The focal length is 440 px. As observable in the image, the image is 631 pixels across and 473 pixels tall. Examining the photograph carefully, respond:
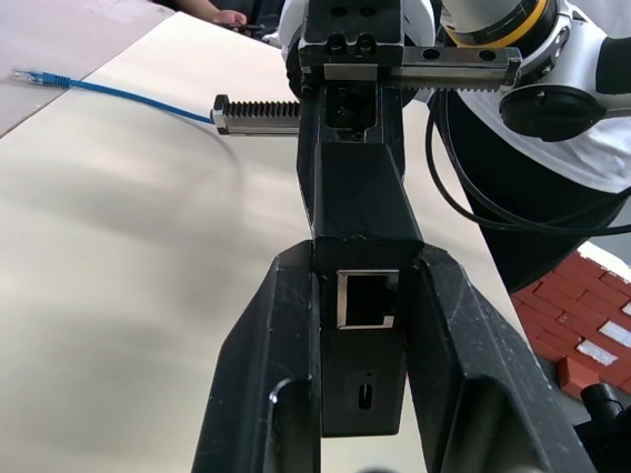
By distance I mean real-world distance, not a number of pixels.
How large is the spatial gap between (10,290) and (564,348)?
1.473m

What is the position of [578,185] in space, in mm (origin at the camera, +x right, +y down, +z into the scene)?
(409, -79, 674)

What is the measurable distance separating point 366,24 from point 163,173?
0.220 m

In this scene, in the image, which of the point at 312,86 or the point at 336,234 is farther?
the point at 312,86

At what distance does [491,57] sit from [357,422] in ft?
0.397

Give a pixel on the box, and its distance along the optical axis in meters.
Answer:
(360, 332), 0.087 meters

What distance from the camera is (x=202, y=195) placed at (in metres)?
0.319

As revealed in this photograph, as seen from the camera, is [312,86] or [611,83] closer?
[312,86]

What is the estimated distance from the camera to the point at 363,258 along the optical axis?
0.268 feet

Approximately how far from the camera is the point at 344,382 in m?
0.094

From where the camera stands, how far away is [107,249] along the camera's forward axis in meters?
0.250

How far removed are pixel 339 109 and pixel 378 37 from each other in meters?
0.027

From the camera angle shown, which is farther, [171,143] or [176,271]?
[171,143]

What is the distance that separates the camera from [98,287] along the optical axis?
0.228 metres

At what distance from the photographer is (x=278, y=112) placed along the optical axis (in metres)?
0.186

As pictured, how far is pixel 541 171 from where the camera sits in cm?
68.0

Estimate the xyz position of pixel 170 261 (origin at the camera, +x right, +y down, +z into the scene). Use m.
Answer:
(-0.085, 0.015, 0.259)

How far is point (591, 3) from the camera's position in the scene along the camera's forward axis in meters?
0.579
